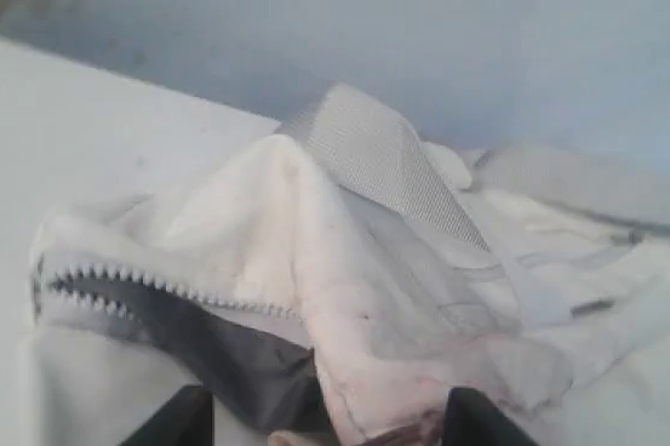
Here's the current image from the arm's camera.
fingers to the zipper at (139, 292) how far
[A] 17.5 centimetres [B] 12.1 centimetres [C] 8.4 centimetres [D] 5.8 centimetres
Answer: [C]
